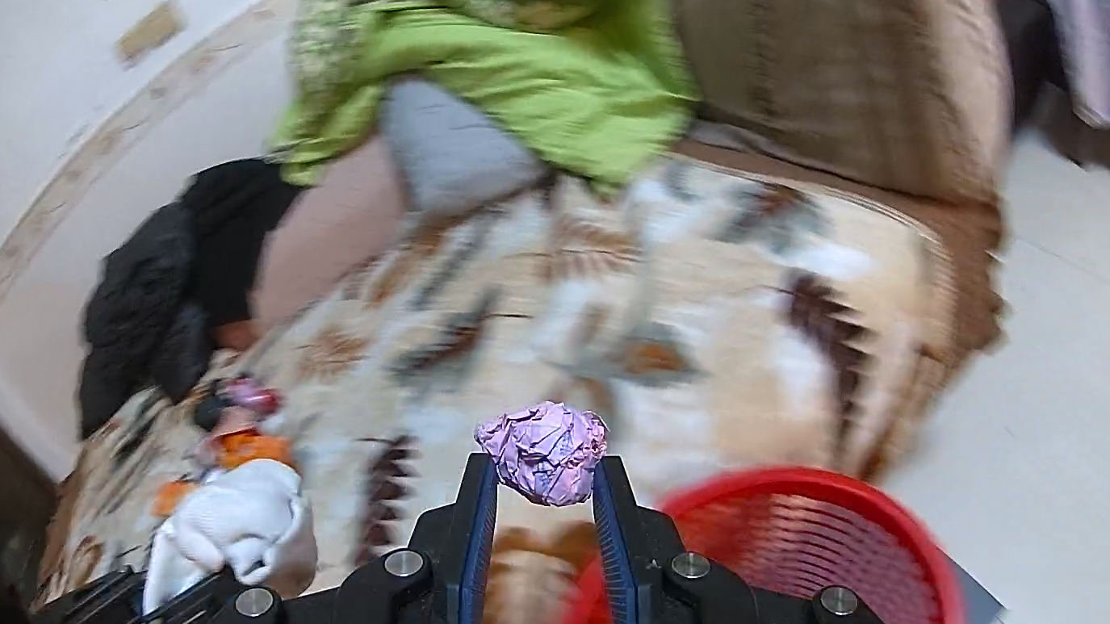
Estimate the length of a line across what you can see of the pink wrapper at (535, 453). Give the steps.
Physical size: about 2.6 cm
Endpoints: (524, 495), (551, 402)
Size in pixels = sqrt((551 - 524)^2 + (495 - 402)^2) = 97 px
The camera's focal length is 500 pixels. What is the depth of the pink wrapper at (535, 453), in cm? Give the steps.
Distance from the camera = focal length * physical size / size in pixels = 500 * 2.6 / 97 = 13.4 cm
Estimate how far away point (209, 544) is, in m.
0.14
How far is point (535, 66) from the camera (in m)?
0.67
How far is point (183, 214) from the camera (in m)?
0.79
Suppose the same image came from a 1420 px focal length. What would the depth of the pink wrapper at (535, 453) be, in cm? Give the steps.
Distance from the camera = focal length * physical size / size in pixels = 1420 * 2.6 / 97 = 38.1 cm
